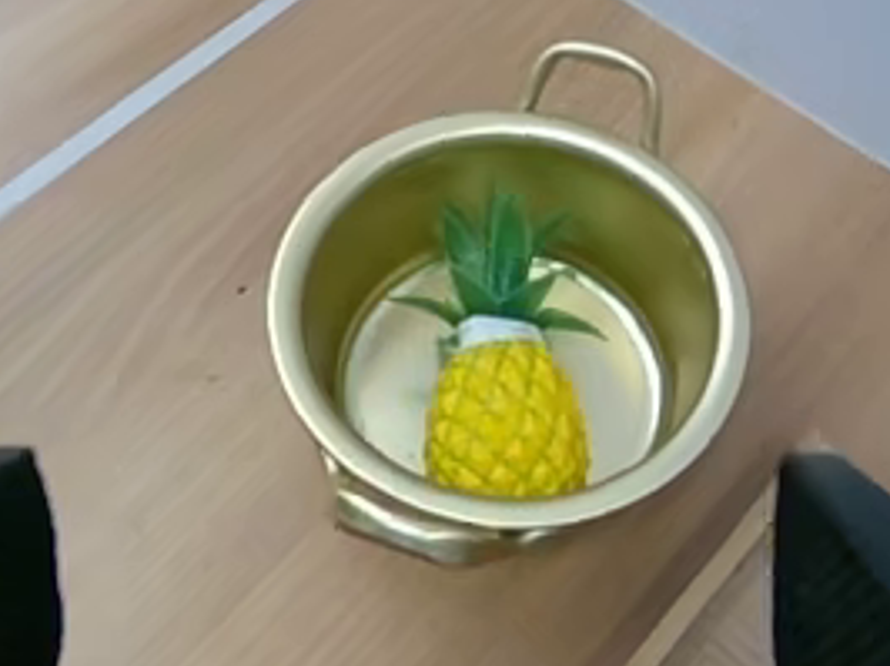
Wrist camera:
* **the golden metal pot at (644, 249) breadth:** 0.163 metres
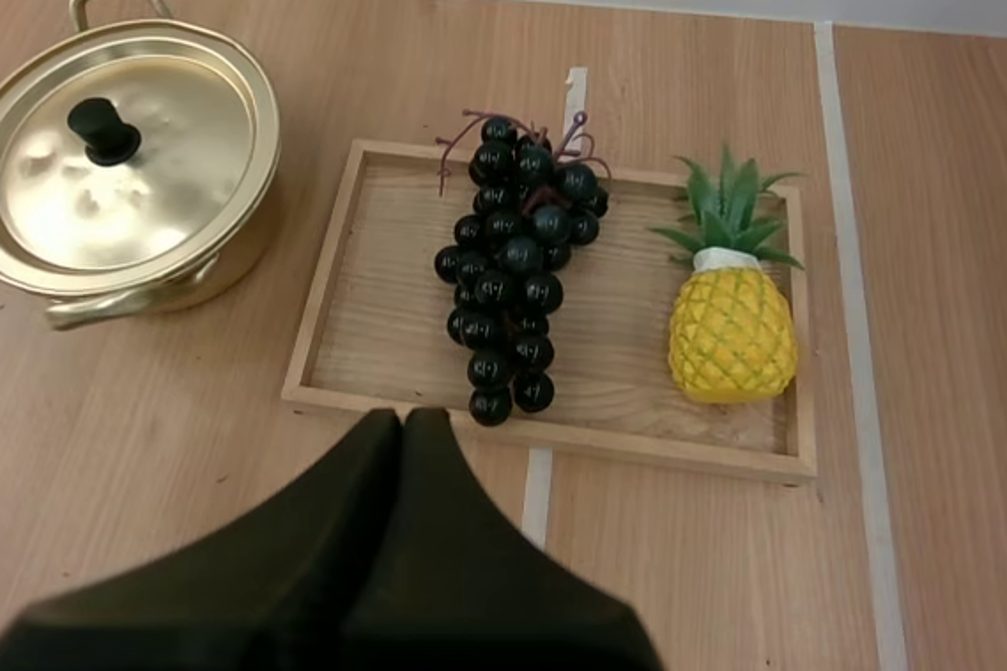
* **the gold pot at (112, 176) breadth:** 0.167 metres
